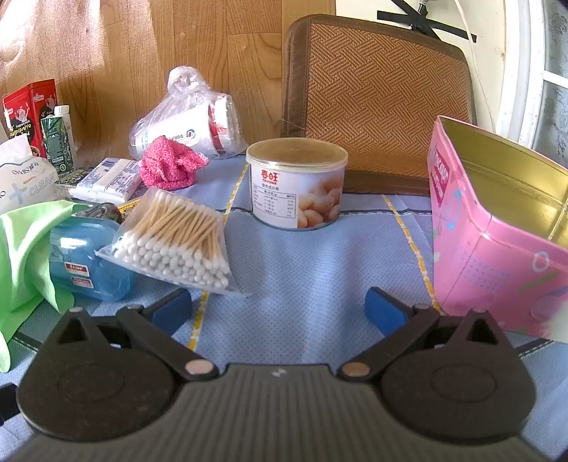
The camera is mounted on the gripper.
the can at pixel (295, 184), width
About 6.9 centimetres across.
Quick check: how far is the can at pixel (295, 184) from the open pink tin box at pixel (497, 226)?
Estimated: 12.8 centimetres.
